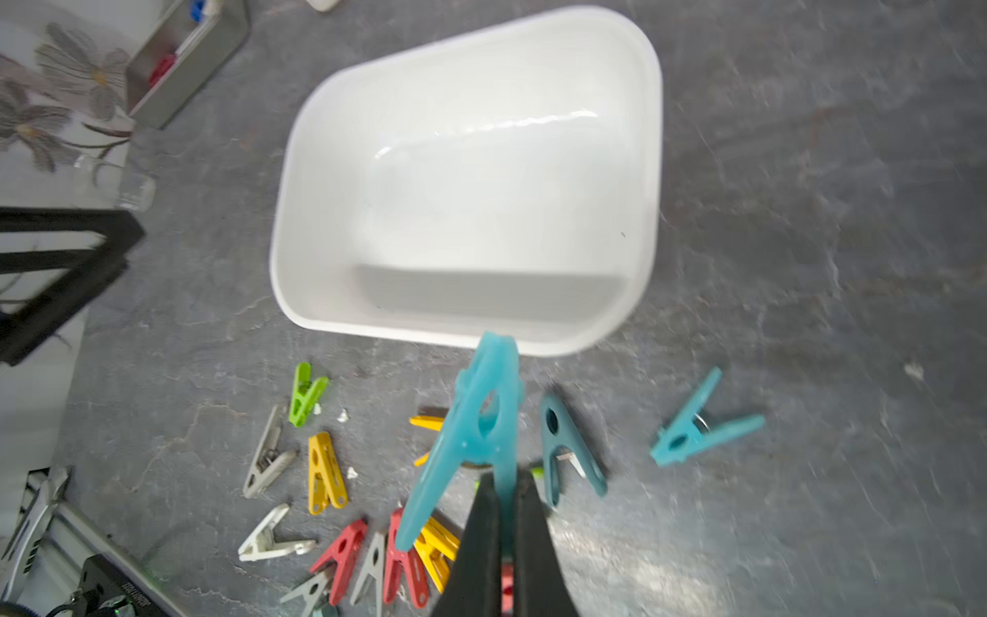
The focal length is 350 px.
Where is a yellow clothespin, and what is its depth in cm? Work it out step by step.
Location: (327, 489)
Opposite edges: (311, 437), (328, 504)
Span in the image = sqrt((328 - 311)^2 + (504 - 437)^2) = 69 px
Actual span ≈ 5.1 cm
Depth = focal length * actual span / span in the image = 350 * 5.1 / 69 = 25.9 cm
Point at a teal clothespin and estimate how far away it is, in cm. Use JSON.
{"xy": [683, 440], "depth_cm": 18.1}
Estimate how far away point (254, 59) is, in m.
0.40
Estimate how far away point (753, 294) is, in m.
0.18
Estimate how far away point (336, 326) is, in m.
0.21
